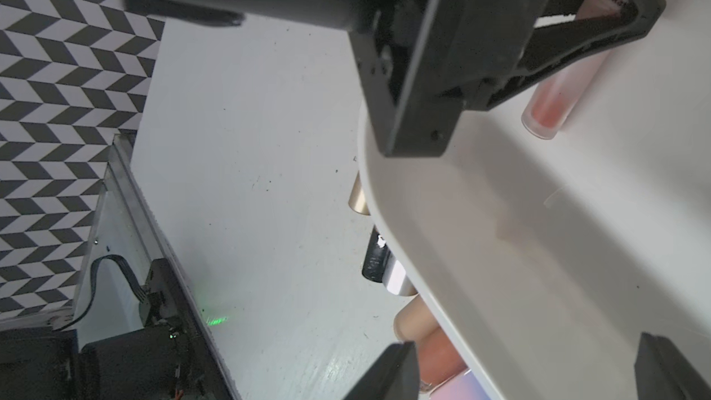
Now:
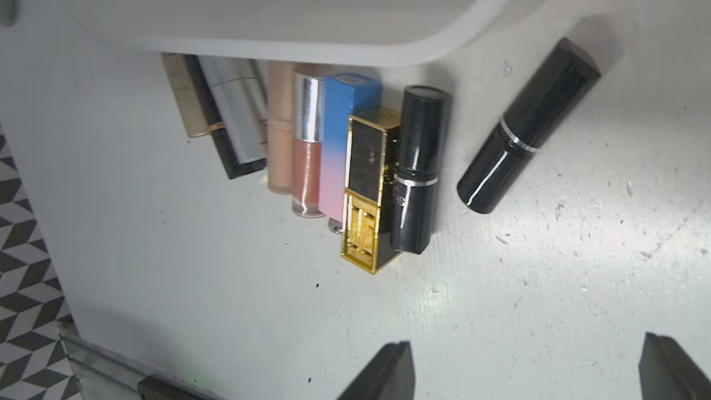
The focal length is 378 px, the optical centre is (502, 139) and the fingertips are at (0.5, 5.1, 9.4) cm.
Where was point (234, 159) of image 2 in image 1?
[376, 264]
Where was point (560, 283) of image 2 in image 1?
out of view
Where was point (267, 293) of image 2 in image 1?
[317, 340]
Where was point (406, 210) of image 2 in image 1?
out of view
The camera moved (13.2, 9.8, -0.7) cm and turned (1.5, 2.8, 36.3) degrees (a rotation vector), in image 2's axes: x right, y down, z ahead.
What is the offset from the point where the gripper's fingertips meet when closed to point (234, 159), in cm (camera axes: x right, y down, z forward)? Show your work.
Match in image 1: (376, 264)
Lens distortion: small
With the camera's turn undone = (376, 264) rotated by (-1.5, -2.8, -36.3) degrees = (459, 333)
Shift in x = 459 - 234 = 225 px
Pixels from centre = 459 - 502 = -43 px
Depth = (focal length · move right - pixels from centre · move ahead) / shift = (378 · 13.2 - (-43) · (-0.7)) / 225 = (4989.6 - 30.1) / 225 = 4959.5 / 225 = 22.0 cm
Right of the camera ≈ -15.8 cm
Down from the camera ≈ 1.1 cm
Offset = (right, down, depth) - fingertips = (-15.8, 1.1, 22.0) - (0.5, 5.1, 9.4) = (-16.3, -4.0, 12.6) cm
Between the fingers? no
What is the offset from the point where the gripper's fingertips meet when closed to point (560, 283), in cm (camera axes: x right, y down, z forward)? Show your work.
Match in image 1: out of view, so can't triangulate
Estimated depth ≈ 17.5 cm
Right of the camera ≈ 2.7 cm
Down from the camera ≈ 6.2 cm
Offset = (right, down, depth) - fingertips = (2.7, 6.2, 17.5) - (0.5, 5.1, 9.4) = (2.2, 1.1, 8.1) cm
Between the fingers? no
